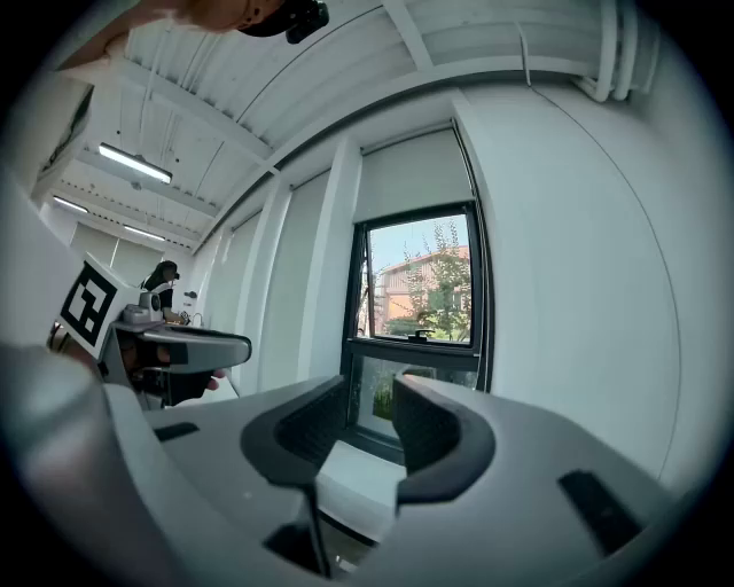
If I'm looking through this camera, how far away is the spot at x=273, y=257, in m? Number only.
1.512
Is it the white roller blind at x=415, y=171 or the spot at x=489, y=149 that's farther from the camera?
white roller blind at x=415, y=171
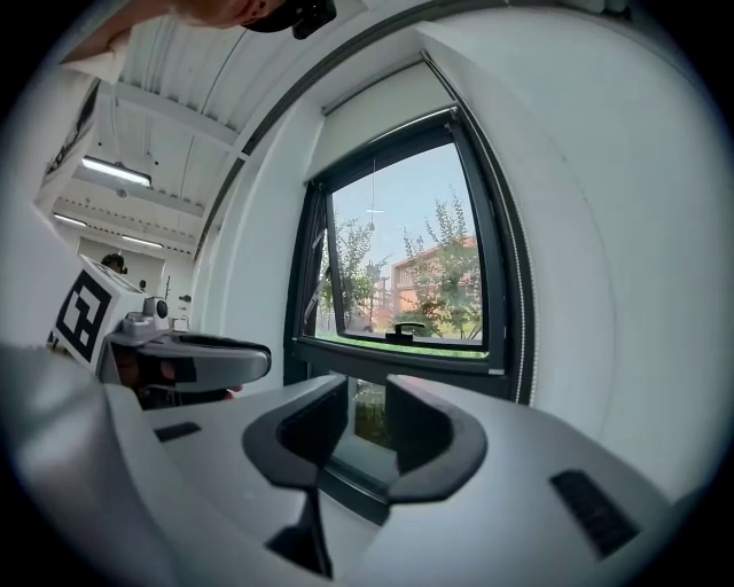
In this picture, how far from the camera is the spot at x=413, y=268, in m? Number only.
0.637
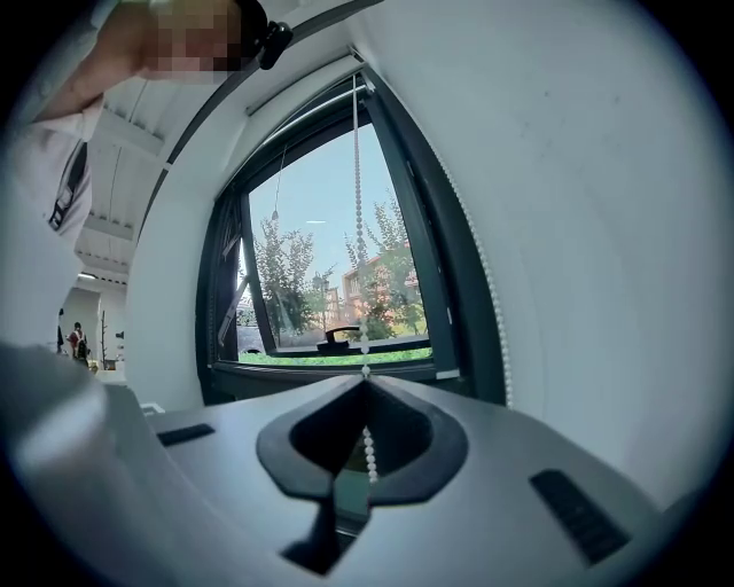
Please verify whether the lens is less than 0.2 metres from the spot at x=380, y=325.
no
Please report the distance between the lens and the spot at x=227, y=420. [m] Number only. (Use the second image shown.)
0.042
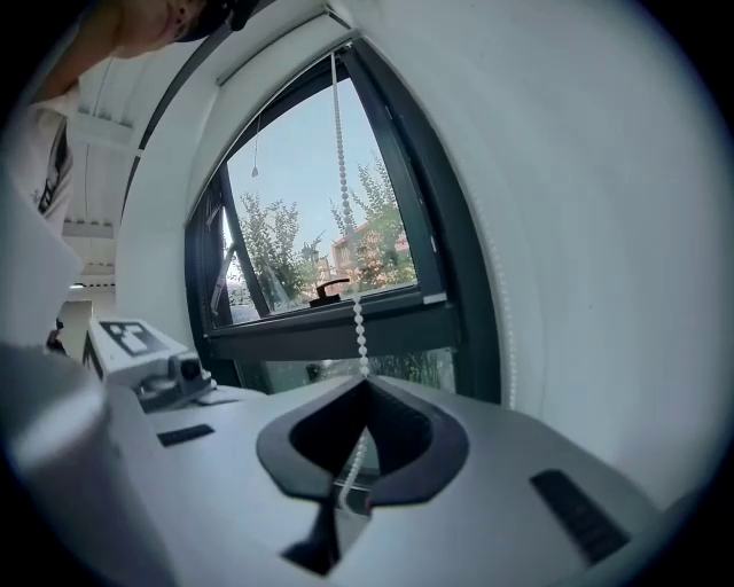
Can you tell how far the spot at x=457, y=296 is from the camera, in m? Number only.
0.213
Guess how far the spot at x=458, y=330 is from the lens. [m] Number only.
0.237
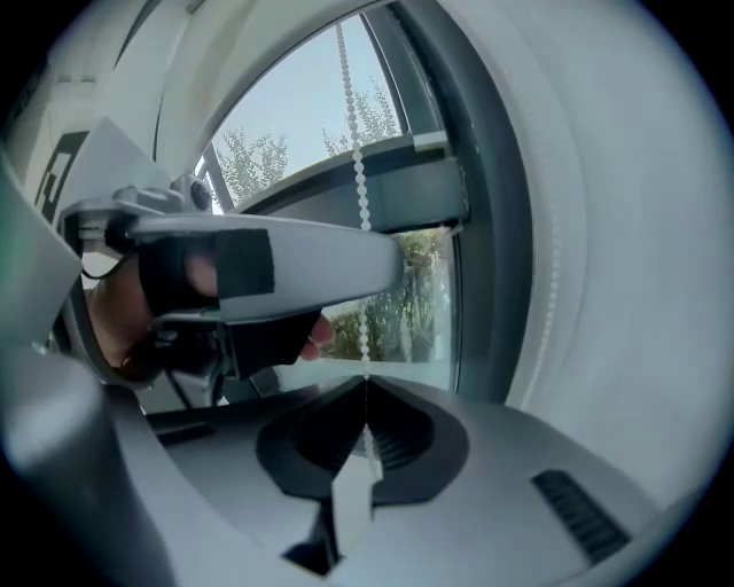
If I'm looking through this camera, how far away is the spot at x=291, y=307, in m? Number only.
0.051
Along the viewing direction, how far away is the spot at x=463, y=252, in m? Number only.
0.214
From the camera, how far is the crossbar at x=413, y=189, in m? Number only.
0.165
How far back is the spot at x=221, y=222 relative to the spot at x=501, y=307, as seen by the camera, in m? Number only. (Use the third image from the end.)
0.383
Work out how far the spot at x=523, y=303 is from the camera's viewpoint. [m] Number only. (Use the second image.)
0.250
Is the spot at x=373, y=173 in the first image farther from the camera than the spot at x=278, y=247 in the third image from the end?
yes
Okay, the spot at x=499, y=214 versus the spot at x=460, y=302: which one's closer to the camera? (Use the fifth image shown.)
spot at x=499, y=214
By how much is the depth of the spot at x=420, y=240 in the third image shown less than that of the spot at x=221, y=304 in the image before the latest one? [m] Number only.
0.264
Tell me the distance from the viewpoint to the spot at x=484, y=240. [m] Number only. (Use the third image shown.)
0.172
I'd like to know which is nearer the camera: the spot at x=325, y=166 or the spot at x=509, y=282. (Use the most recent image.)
spot at x=509, y=282
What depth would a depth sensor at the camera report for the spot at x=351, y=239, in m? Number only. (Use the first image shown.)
1.071
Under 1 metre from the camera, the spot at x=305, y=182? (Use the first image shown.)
no
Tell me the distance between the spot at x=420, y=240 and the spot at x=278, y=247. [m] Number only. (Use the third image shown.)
0.561
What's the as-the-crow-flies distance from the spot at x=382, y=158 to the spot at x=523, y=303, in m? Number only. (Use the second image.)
0.675
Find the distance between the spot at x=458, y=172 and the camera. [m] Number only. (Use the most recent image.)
0.145
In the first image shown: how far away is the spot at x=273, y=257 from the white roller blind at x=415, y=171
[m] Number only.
1.393
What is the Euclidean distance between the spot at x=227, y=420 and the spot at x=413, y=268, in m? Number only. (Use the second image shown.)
0.647
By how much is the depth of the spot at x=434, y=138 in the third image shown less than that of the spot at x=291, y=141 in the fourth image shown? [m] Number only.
0.246
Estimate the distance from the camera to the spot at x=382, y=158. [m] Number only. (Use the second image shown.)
0.586
